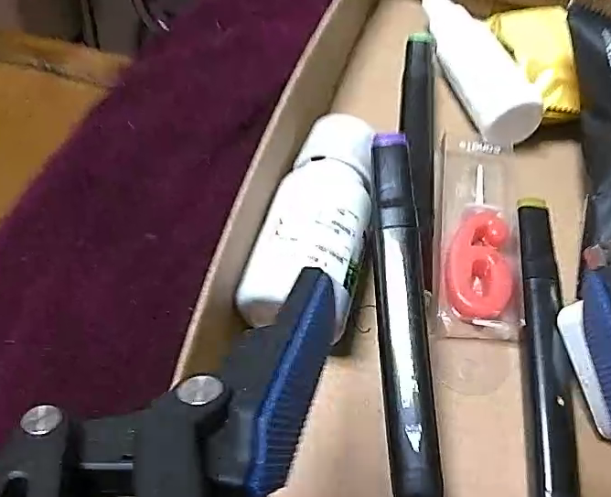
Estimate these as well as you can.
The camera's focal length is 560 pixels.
distance camera the purple-capped marker at [403, 345]
I need it in cm.
Answer:
Estimated at 15.7 centimetres.
distance camera the point at [113, 437]
I need it in cm.
Answer:
Estimated at 8.5 centimetres.
distance camera the point at [139, 148]
I need it in cm.
Answer:
Estimated at 21.6 centimetres.
distance camera the point at [311, 222]
I need it in cm.
Answer:
Estimated at 16.8 centimetres.
distance camera the point at [146, 274]
I need it in cm.
Answer:
Estimated at 18.7 centimetres.
